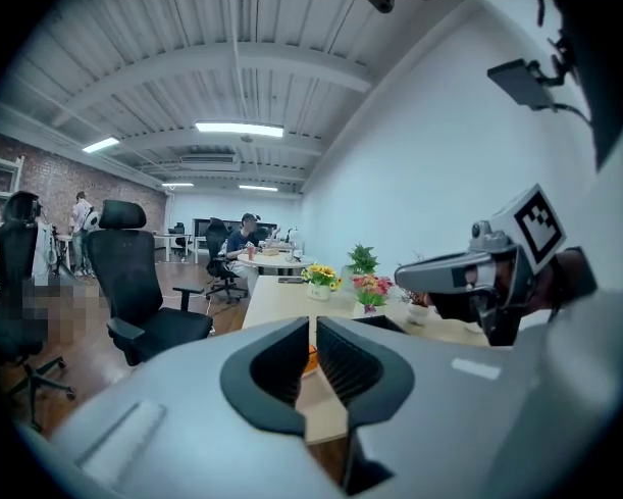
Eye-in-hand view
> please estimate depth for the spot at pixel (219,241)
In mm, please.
2154
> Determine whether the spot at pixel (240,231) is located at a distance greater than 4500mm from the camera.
No
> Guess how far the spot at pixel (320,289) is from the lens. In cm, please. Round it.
76
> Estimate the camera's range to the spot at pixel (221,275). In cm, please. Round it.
206
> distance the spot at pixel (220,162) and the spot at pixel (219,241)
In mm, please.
2536
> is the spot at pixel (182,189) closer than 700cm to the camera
Yes
